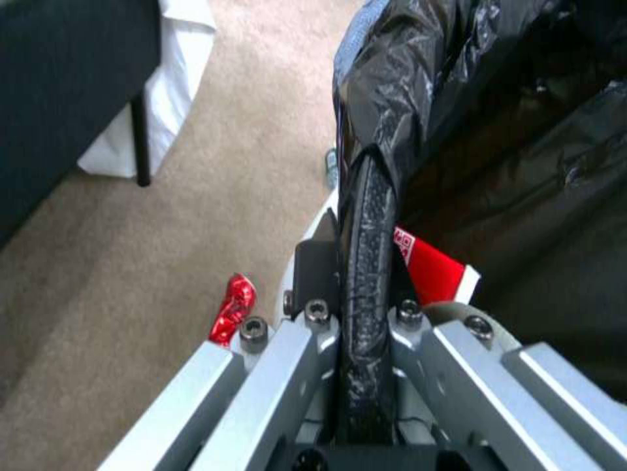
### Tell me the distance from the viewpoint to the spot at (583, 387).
6.8 cm

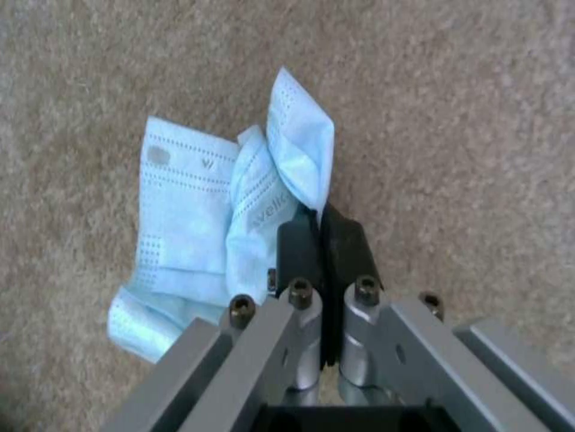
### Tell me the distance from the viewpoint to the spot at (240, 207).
10.7 cm

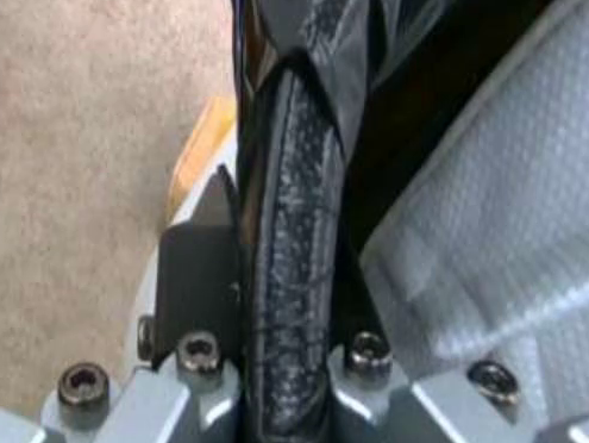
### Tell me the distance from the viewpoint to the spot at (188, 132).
77.3 cm

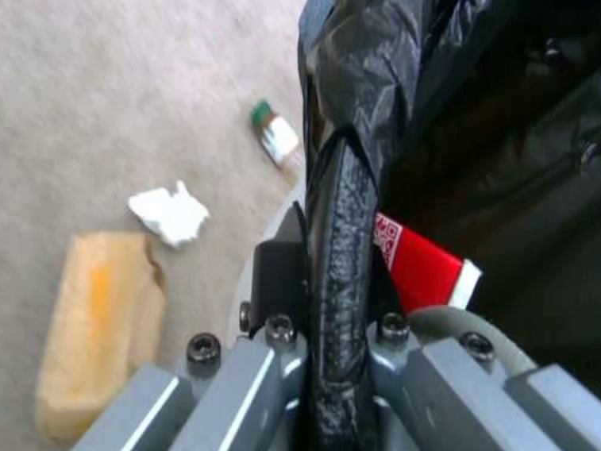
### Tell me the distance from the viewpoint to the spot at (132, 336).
38.8 cm

